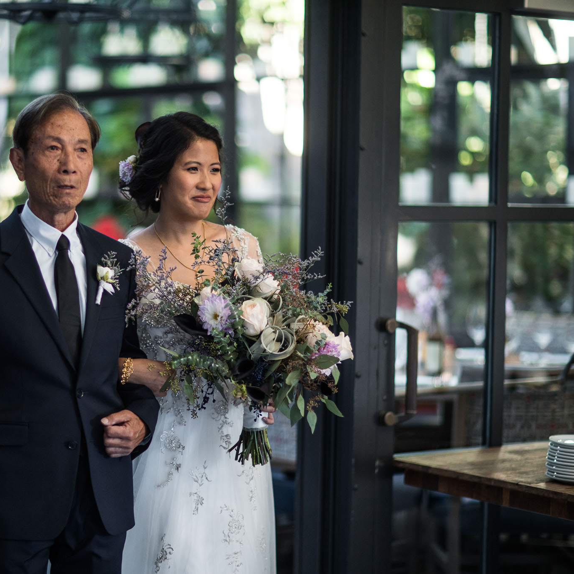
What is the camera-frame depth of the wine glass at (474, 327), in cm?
726.2
